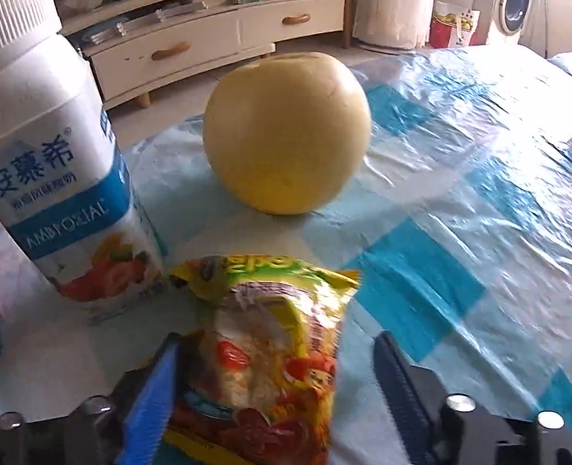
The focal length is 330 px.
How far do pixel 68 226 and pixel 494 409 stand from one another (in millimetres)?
175

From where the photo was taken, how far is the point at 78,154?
3.26 inches

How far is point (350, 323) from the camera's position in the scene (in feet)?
0.423

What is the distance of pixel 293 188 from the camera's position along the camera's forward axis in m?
0.146

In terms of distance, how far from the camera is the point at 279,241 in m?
0.156

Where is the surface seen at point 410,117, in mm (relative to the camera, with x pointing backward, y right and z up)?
(-228, 94, 88)

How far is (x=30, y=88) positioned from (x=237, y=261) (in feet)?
0.290

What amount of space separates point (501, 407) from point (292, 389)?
9.1 centimetres

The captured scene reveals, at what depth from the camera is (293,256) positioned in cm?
15.0

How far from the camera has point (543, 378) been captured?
0.105 meters

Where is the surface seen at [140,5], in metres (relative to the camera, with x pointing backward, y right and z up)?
(-0.836, -0.475, 0.764)

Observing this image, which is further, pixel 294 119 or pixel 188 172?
pixel 188 172

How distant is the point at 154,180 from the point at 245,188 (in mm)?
68

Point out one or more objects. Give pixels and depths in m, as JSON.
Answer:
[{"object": "yellow fruit", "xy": [287, 134], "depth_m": 0.129}, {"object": "yellow snack packet", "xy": [271, 372], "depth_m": 0.093}, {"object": "white yogurt bottle", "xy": [39, 156], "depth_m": 0.075}, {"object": "blue-and-white checked tablecloth", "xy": [524, 275], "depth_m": 0.140}]

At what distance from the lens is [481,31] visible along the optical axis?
1457 mm

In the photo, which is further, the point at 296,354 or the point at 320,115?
the point at 320,115

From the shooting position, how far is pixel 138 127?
0.997 meters

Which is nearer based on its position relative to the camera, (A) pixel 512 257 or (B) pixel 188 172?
(A) pixel 512 257
